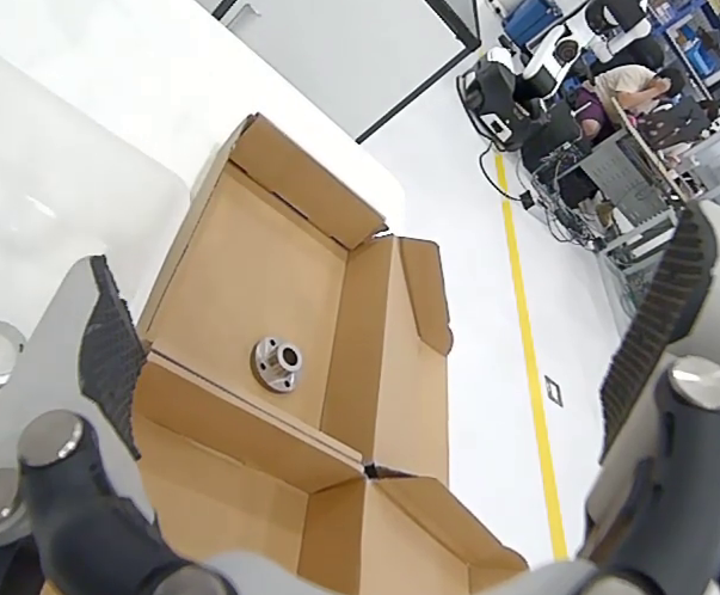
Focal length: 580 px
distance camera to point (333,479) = 51.4 centimetres
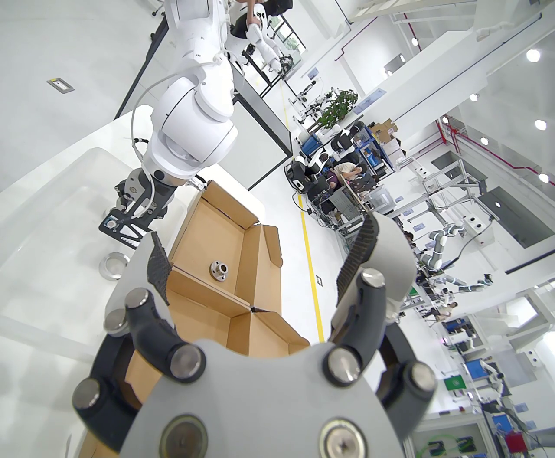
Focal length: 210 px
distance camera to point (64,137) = 131.0 centimetres
